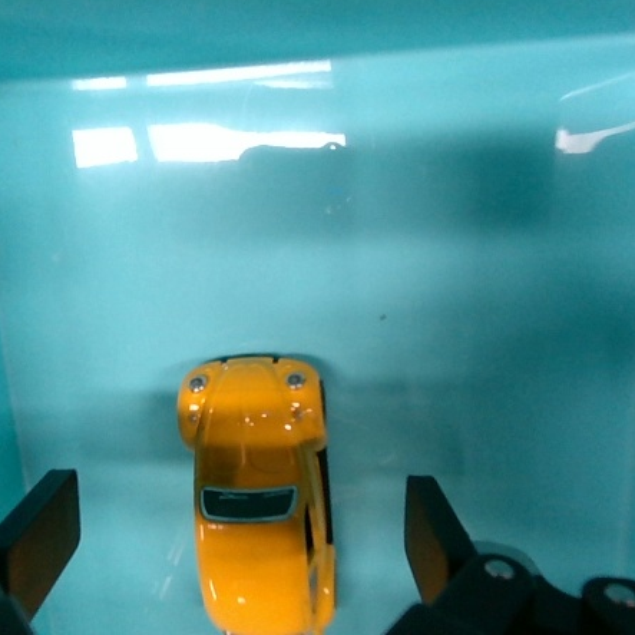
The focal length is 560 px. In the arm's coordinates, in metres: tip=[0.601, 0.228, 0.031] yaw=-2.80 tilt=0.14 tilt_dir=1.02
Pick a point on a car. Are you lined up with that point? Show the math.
Car: pixel (255, 508)
Going straight down, the gripper lands at: (243, 507)
Gap right in the image ≈ 0.003 m
Gap up in the image ≈ 0.001 m
Image right, in the arm's axes = (cos(yaw), sin(yaw)) = (cos(-2.80), sin(-2.80)) = (-0.942, -0.335)
Image up, in the arm's axes = (-sin(yaw), cos(yaw)) = (0.335, -0.942)
Move = gap right × image right + gap up × image up = 0.003 × (-0.942, -0.335) + 0.001 × (0.335, -0.942) = (-0.002, -0.002) m
New position = tip + move = (0.601, 0.228) + (-0.002, -0.002) = (0.599, 0.226) m
Distance to move = √((-0.002)² + (-0.002)²) = 0.003 m
Lined up (within 0.02 m)? 0.003 < 0.02, so yes
